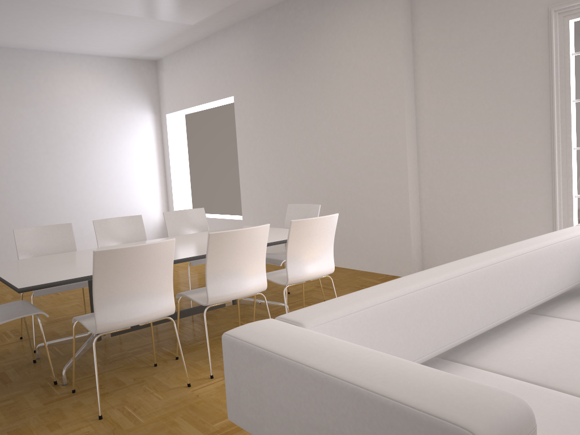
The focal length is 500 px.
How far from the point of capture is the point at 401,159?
17.9 feet

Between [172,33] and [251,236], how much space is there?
223 inches

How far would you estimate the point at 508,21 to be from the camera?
4.60 metres

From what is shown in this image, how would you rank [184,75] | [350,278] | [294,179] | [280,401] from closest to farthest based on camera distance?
[280,401] → [350,278] → [294,179] → [184,75]

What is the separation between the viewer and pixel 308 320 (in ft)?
4.78

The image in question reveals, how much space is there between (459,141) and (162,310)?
138 inches

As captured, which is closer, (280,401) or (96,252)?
(280,401)

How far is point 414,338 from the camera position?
66.4 inches

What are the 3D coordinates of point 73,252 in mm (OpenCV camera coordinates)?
(-1752, 371, 4061)

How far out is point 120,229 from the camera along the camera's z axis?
4.80 meters

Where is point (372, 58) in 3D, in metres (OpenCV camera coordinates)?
(0.92, -1.66, 5.62)

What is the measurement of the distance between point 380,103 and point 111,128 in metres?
5.54

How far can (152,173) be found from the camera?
965cm

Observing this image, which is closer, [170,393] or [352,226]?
[170,393]

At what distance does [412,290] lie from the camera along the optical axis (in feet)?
5.70

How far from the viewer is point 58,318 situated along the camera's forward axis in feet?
15.8

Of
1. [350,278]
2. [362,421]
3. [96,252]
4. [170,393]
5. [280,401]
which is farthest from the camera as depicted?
[350,278]

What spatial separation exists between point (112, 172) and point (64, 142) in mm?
953

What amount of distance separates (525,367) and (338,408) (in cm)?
107

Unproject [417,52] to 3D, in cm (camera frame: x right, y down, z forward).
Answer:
(136, -166, 538)

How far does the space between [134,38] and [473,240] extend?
605cm

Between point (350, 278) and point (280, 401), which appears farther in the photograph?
point (350, 278)

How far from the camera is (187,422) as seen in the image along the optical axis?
2.64 metres
